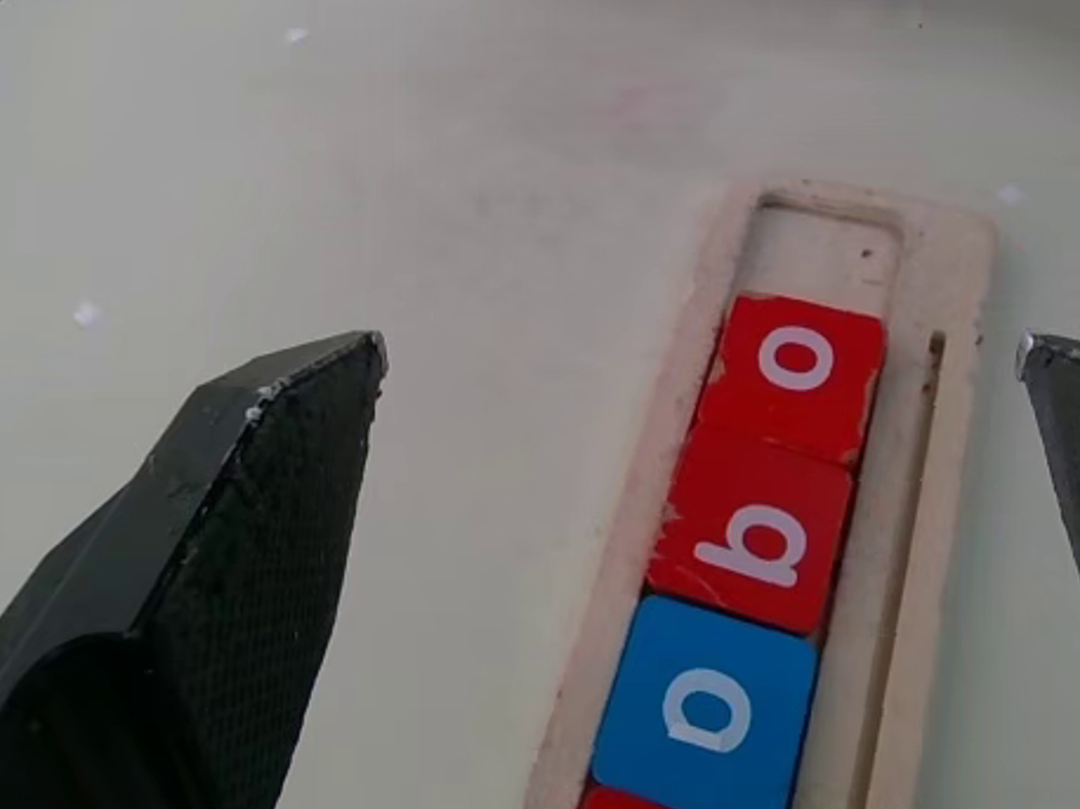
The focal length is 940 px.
Input: What's the minimum gripper opening that fits around the red letter block seen at (795, 364)? Measure in centimeters. Number only.
Output: 3.0
